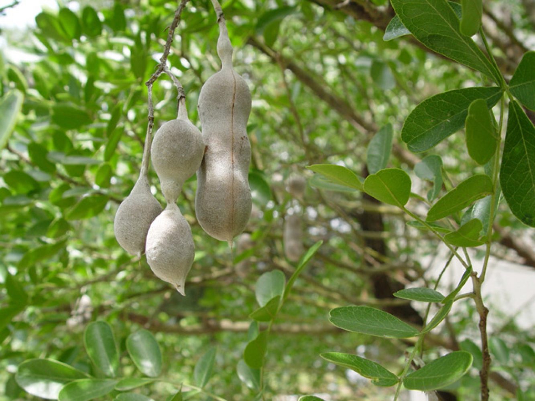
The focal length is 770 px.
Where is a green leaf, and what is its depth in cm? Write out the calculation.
Location: (443, 115)
Edge pixels: (403, 140), (499, 88)
Span in the image = √((499 − 403)² + (140 − 88)²) = 109 px
Real span ≈ 4.2 cm
Depth = focal length × real span / span in the image = 770 × 4.2 / 109 = 29.7 cm
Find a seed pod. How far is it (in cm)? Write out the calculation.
Location: (224, 150)
Edge pixels: (222, 239), (224, 21)
Span in the image = √((224 − 222)² + (239 − 21)²) = 218 px
Real span ≈ 9.0 cm
Depth = focal length × real span / span in the image = 770 × 9.0 / 218 = 31.8 cm
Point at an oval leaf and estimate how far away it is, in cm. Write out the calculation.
Location: (371, 322)
Edge pixels: (330, 314), (418, 332)
Span in the image = √((418 − 330)² + (332 − 314)²) = 90 px
Real span ≈ 3.6 cm
Depth = focal length × real span / span in the image = 770 × 3.6 / 90 = 30.8 cm
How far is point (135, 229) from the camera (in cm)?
30.7
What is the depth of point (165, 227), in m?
0.296
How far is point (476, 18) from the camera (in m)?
0.269
